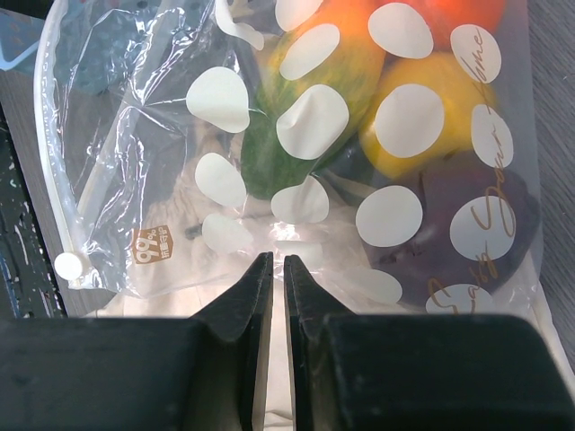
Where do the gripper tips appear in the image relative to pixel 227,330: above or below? Above.
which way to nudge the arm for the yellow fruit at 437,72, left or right Right.
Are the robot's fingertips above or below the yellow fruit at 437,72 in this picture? Below.
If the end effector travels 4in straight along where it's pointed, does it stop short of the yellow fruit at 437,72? No.
